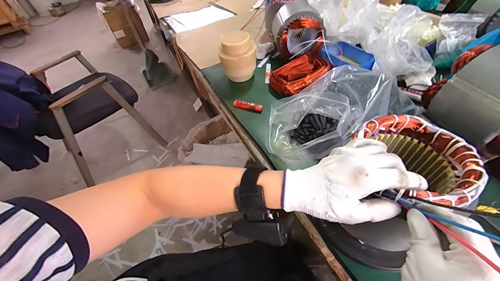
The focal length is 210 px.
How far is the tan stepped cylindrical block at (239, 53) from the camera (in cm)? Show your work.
Edge pixels: (237, 30), (237, 82)
Physical span ≈ 16.2 cm
Span in pixels = 82 - 30 = 52 px
Distance = focal length × physical span / span in pixels = 210 × 16.2 / 52 = 65.4 cm
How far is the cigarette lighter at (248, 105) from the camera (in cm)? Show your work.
Edge pixels: (233, 103), (262, 109)
Physical span ≈ 8.4 cm
Span in pixels = √((262 - 233)² + (109 - 103)²) = 30 px
Distance = focal length × physical span / span in pixels = 210 × 8.4 / 30 = 58.8 cm
